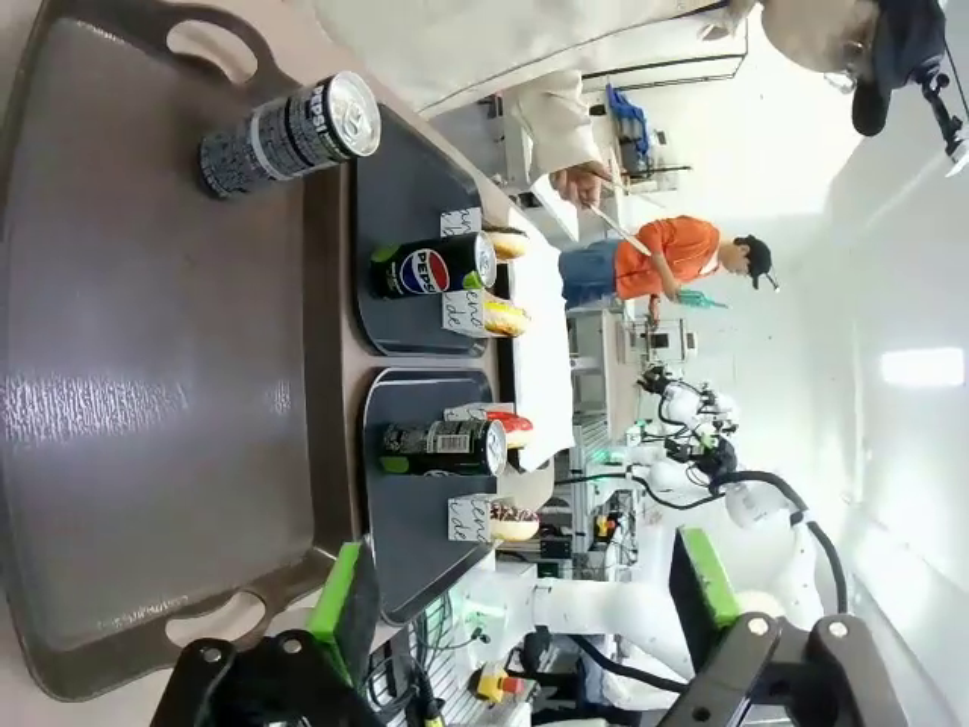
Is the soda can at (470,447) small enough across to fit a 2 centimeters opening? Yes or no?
no
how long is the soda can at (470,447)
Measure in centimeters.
I'd put the soda can at (470,447) at 11.8 centimeters.
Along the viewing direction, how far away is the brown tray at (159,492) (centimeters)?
I'd say 27.4 centimeters.
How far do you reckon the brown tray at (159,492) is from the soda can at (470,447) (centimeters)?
I'd say 27.8 centimeters.
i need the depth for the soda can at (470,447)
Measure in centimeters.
Somewhere near 49.0 centimeters.
